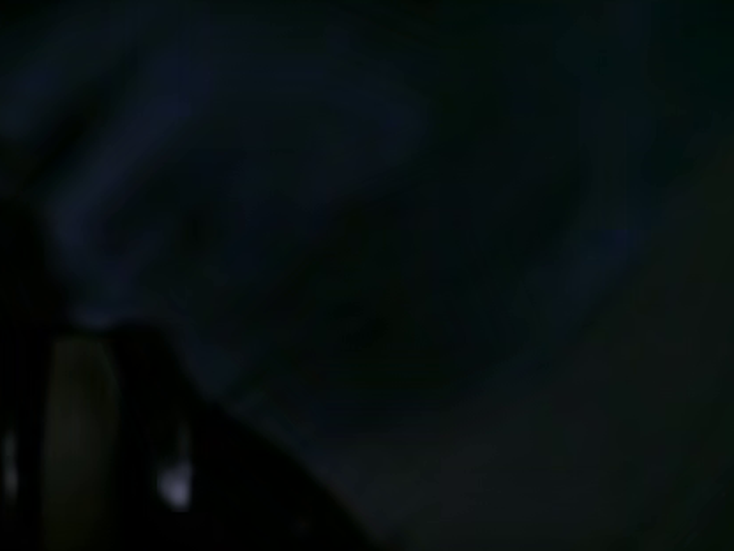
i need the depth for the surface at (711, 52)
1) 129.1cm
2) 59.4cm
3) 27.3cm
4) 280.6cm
3)
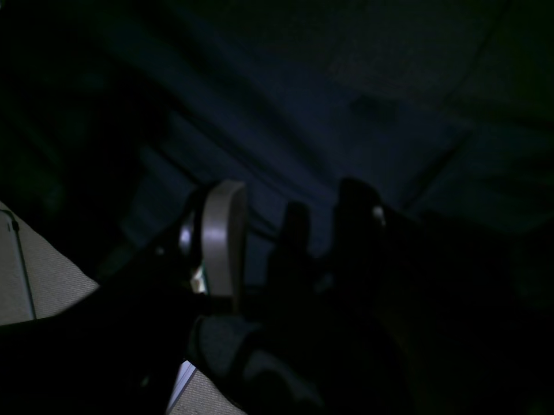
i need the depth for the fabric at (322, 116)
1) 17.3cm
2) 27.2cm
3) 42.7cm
2)
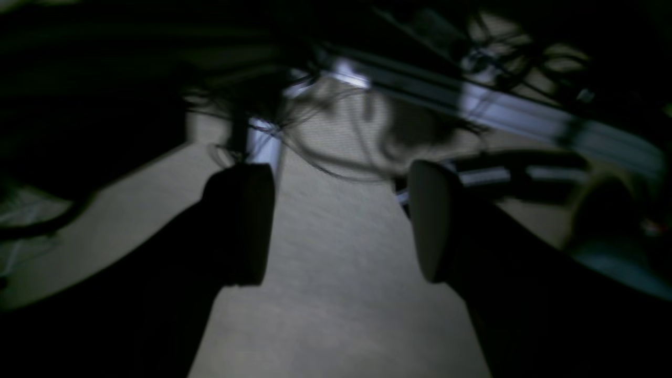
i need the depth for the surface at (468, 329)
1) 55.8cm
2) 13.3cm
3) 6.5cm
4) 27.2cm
4)
